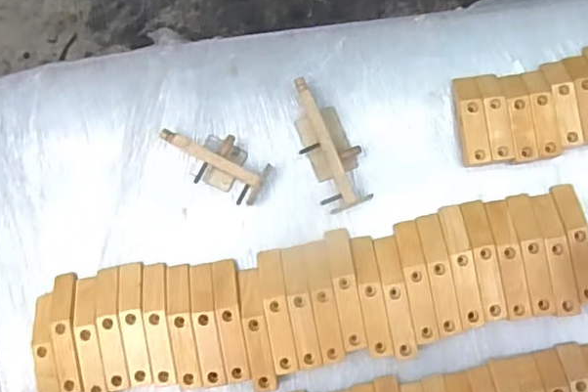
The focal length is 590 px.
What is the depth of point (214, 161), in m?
0.63
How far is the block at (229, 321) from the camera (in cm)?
62.6
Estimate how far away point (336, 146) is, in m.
0.63
